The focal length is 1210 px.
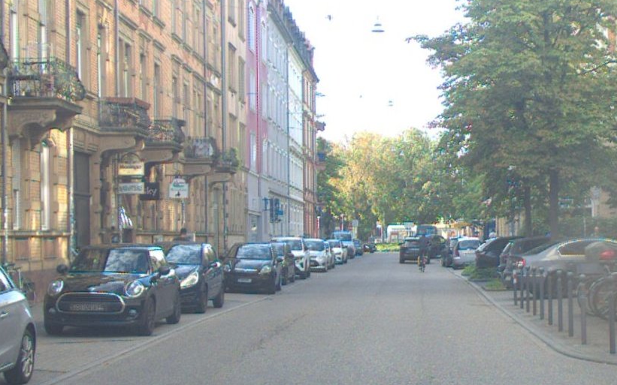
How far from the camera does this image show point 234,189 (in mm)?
62146

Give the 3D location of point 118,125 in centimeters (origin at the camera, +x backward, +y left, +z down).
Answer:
(-3836, 574, -195)

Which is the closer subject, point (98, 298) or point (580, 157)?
point (98, 298)

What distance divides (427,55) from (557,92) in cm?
540

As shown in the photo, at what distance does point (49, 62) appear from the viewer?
105 feet

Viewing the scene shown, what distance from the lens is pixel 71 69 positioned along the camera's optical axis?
29.4 meters

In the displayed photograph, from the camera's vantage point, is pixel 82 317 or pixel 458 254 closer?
pixel 82 317

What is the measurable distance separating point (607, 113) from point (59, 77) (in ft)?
49.1

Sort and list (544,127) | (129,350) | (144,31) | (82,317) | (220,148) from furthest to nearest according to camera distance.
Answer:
(220,148) > (144,31) > (544,127) > (82,317) > (129,350)

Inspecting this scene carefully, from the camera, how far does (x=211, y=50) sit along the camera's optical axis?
5699 cm

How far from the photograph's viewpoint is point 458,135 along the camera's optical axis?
3726cm

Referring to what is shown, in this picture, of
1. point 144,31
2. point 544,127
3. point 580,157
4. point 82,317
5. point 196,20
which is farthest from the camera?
point 196,20

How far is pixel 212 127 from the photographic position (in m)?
56.8

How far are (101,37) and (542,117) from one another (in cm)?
1306

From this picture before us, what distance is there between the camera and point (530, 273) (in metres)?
25.3

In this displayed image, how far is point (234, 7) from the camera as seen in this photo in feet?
208

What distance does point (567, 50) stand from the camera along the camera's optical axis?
35.8 metres

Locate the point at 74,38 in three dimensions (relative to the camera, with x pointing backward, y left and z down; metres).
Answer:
(-33.86, 6.20, -3.92)

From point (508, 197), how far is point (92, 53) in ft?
57.4

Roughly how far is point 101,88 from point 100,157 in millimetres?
2287

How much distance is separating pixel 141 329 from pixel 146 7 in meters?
24.4

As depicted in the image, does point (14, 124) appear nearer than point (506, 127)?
Yes

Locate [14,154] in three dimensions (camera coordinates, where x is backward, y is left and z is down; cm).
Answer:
(-2852, 655, -80)
